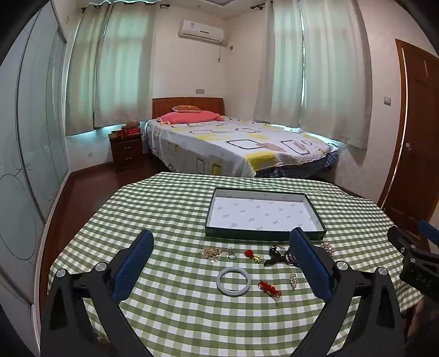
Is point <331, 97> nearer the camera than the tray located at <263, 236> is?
nope

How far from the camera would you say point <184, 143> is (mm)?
Looks like 1293 millimetres.

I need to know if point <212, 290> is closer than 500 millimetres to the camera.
yep

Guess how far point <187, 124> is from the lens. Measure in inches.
Close to 79.7 inches.

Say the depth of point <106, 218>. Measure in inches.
Approximately 17.3 inches.

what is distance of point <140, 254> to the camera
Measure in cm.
It's roughly 8.9 centimetres from the lens.

